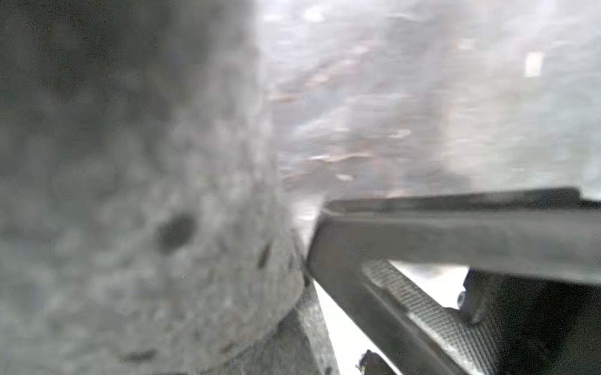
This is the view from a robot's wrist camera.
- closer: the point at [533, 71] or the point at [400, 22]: The point at [400, 22]
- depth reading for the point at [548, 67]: 0.123 m
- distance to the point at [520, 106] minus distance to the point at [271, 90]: 0.035 m
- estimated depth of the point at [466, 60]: 0.109 m
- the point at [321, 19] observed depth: 0.087 m
